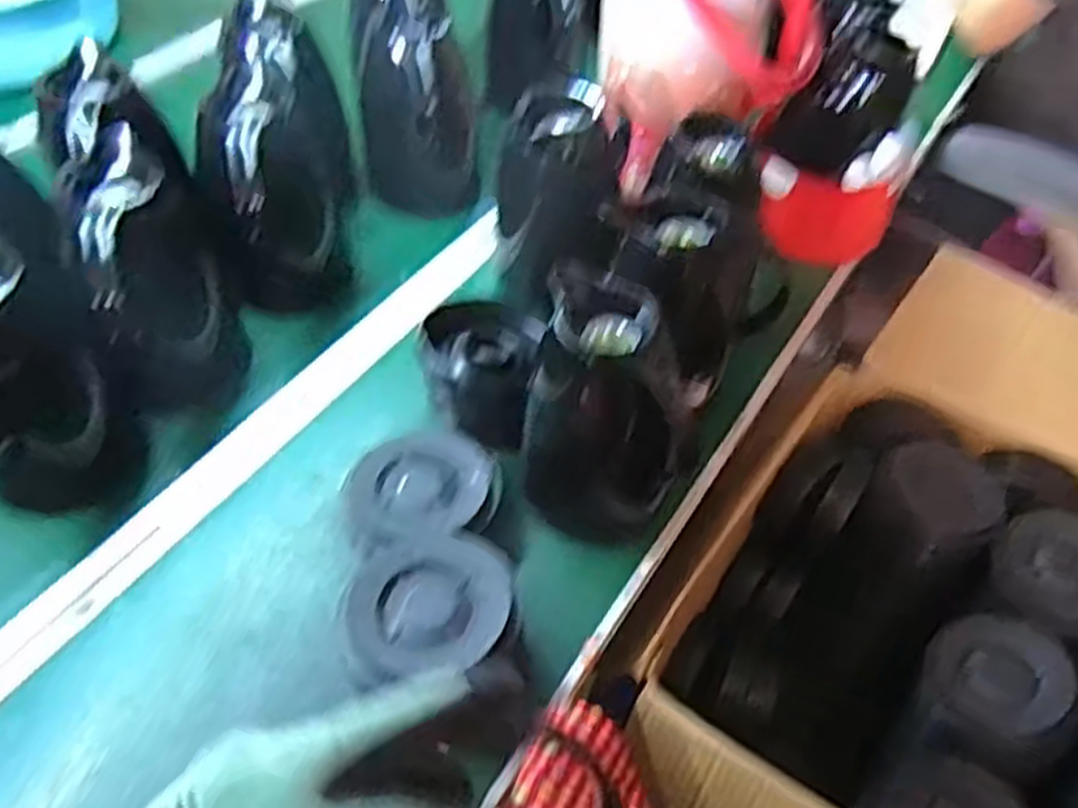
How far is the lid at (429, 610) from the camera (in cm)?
61.7
